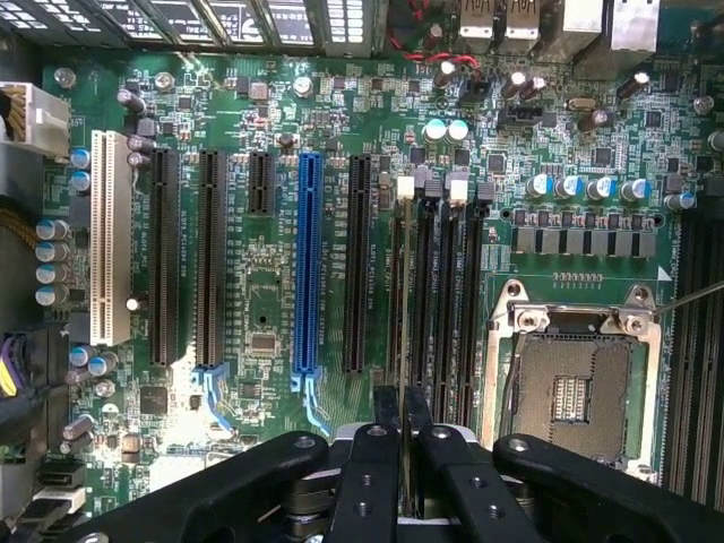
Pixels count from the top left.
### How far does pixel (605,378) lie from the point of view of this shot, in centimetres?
Its depth is about 19.2 centimetres.

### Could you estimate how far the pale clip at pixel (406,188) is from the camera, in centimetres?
The depth is 17.0 centimetres.

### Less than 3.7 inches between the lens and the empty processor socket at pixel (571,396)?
no

